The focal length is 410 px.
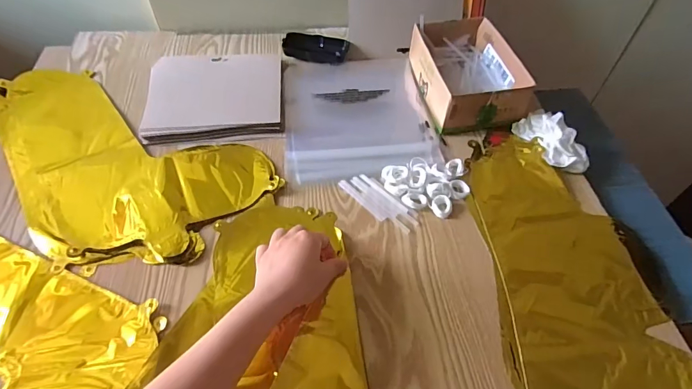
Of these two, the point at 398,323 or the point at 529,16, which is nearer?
the point at 398,323

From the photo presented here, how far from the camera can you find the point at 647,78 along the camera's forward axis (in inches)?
55.72

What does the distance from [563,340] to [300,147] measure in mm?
394

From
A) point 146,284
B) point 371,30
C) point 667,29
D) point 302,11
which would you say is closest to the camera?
point 146,284

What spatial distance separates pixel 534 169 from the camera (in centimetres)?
55.4

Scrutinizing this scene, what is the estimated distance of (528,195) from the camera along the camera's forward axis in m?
0.53

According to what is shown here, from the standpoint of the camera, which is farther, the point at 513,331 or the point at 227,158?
the point at 227,158

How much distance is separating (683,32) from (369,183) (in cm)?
138.2

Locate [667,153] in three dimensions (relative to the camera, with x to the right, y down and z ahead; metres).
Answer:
(1.072, -0.135, 1.368)

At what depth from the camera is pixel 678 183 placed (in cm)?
133.4

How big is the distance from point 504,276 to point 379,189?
18.1 cm

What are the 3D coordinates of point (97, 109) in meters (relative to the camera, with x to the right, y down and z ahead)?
(-0.376, -0.128, 0.622)

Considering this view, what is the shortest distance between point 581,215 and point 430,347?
26.2 cm

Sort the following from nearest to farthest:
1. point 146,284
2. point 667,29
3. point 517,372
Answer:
point 517,372, point 146,284, point 667,29

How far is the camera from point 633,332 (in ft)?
1.37

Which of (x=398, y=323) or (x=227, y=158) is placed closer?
(x=398, y=323)

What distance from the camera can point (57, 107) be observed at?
0.62 meters

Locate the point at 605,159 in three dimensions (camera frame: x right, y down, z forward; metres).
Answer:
(0.366, -0.049, 0.578)

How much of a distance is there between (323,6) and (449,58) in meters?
0.33

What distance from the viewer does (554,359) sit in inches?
15.95

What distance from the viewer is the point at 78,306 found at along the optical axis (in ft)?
1.39

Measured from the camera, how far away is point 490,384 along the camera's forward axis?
1.282ft

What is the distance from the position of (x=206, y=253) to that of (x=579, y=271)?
422 millimetres
